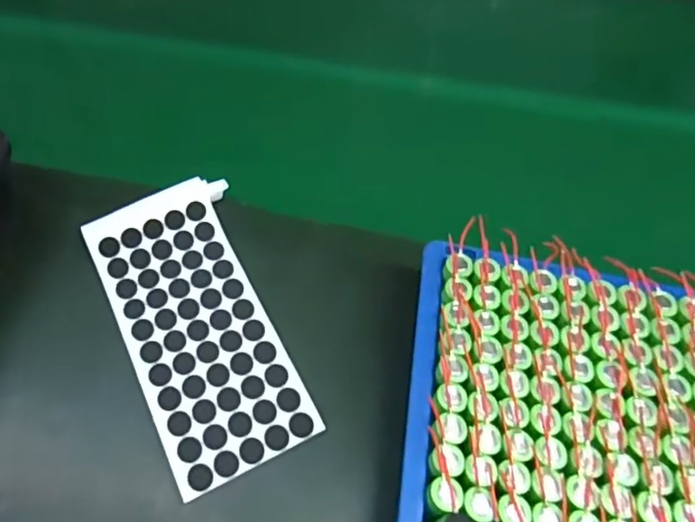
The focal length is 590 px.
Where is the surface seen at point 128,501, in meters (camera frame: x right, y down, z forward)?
(-0.155, 0.166, 0.416)

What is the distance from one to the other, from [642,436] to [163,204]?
373 mm

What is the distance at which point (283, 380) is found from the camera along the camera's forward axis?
0.463m

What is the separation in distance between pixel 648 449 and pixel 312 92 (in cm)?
70.6

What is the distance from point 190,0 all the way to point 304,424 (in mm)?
707

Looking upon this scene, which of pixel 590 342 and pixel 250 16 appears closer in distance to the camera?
pixel 590 342

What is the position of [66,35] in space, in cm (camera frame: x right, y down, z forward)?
(-49.0, -39.4, 92.9)

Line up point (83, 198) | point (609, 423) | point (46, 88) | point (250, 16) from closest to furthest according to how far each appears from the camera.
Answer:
point (609, 423) → point (83, 198) → point (250, 16) → point (46, 88)

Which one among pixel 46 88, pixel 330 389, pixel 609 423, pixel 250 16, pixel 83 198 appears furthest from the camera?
pixel 46 88

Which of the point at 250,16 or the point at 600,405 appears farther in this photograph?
the point at 250,16

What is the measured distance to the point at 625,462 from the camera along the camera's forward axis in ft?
1.271

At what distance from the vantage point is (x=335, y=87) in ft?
3.054

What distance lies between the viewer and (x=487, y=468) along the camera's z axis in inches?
14.75

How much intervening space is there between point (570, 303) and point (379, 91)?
0.570 m

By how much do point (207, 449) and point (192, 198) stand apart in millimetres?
205

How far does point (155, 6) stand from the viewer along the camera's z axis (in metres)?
0.876

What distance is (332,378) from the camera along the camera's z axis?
466 mm

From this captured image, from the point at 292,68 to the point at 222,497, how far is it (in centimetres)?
69.2

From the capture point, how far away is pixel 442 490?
37.1 cm

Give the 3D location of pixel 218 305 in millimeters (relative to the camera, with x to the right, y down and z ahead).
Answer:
(-108, 36, 484)

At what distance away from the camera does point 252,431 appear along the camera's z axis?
0.443 meters

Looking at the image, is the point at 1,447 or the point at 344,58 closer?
the point at 1,447

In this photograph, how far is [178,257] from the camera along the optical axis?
1.634ft
